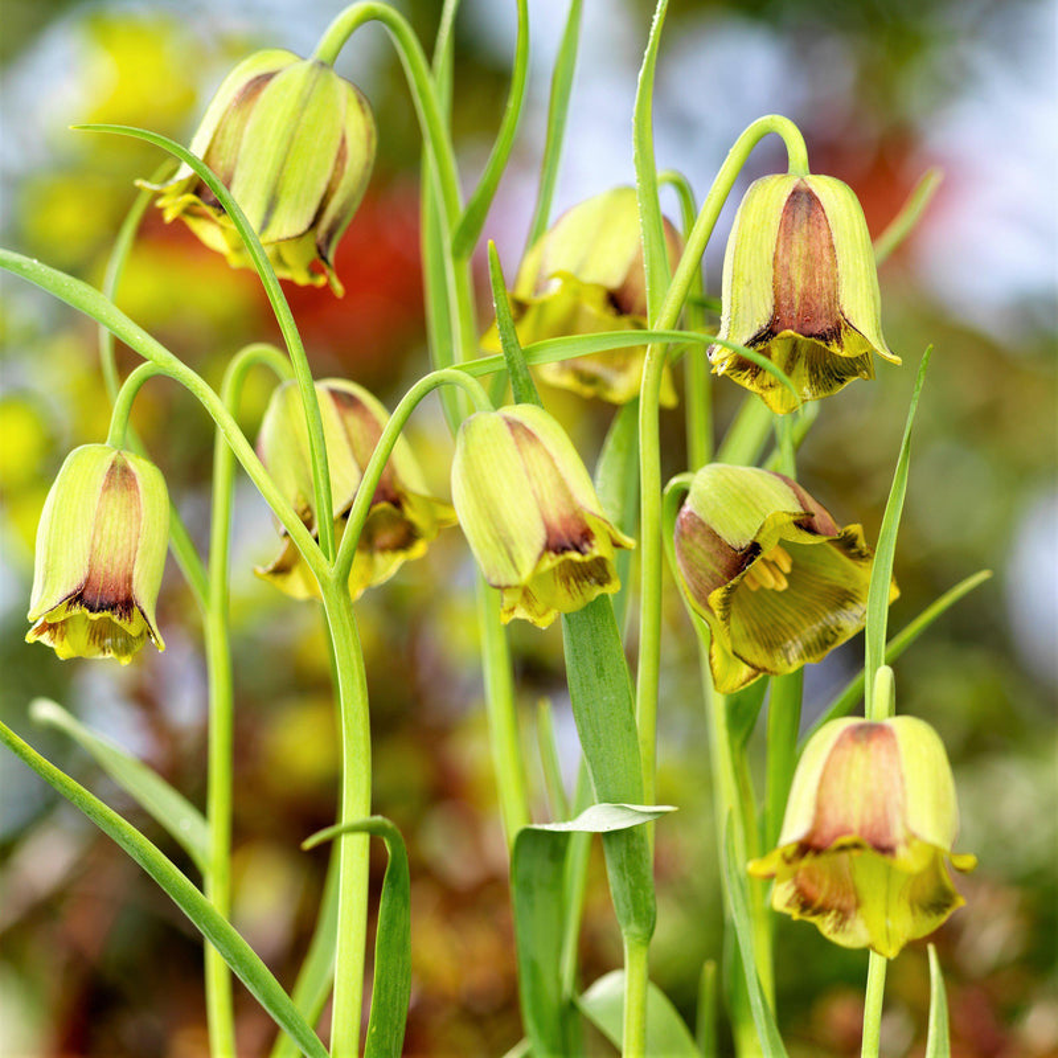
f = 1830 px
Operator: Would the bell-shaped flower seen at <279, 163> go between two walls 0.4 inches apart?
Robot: nope
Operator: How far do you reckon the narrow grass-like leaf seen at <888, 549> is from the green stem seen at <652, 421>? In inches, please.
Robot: 1.3
